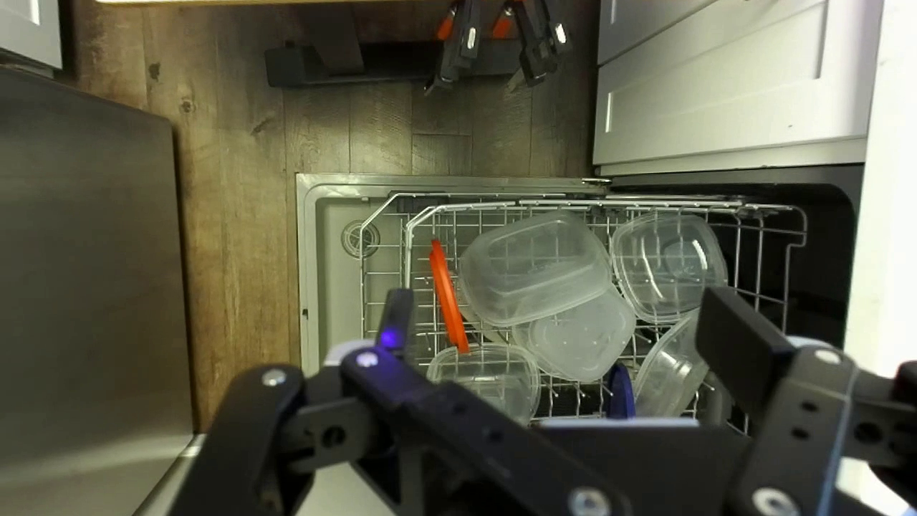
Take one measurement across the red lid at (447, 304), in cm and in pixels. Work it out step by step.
Actual size ≈ 14.6 cm
Opposite edges: (431, 242), (461, 353)
Size in the image = √((461 - 431)² + (353 - 242)²) = 115 px
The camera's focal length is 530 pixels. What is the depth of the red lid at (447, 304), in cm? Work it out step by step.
Depth = focal length × actual size / size in the image = 530 × 14.6 / 115 = 67.3 cm
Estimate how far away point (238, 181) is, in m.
1.265
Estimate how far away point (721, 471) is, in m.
0.086
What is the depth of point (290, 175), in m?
1.281
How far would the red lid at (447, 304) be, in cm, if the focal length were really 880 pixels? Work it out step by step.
Depth = focal length × actual size / size in the image = 880 × 14.6 / 115 = 111.7 cm
